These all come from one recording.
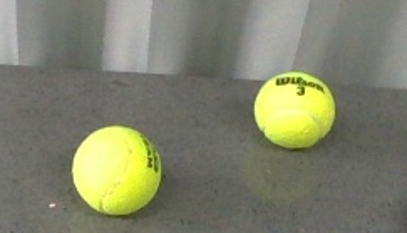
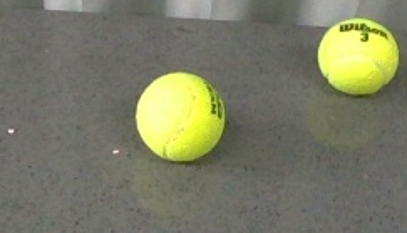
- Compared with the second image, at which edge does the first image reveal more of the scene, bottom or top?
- top
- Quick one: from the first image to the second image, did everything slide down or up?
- up
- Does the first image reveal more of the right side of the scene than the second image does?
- yes
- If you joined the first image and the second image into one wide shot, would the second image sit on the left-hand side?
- yes
